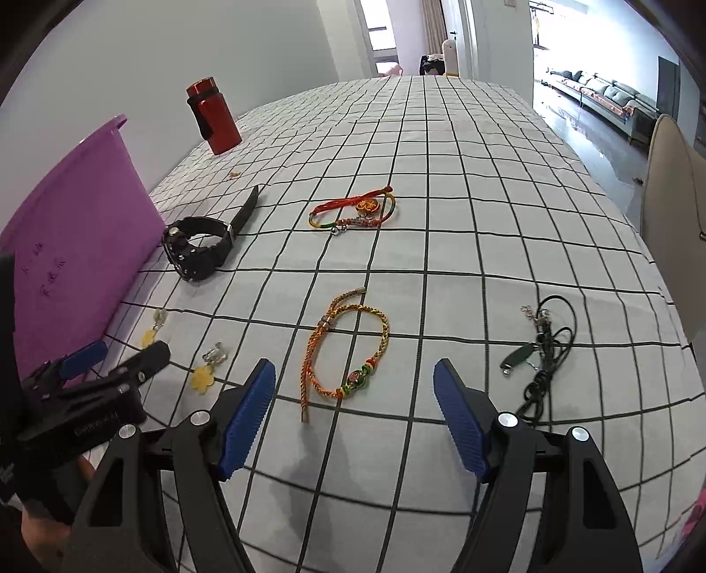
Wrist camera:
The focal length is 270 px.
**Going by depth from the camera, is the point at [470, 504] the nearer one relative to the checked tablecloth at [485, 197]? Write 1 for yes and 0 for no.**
1

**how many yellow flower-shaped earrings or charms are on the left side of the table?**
two

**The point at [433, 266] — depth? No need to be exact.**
0.18 m

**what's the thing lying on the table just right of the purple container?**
a black wristwatch

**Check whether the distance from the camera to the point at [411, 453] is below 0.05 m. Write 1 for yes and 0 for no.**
0

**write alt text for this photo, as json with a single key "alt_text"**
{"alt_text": "a gripper's view of a long table with a grid-patterned cloth, with bracelets and other small accessories laid out on it"}

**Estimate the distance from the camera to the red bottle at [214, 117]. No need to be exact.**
0.41 m

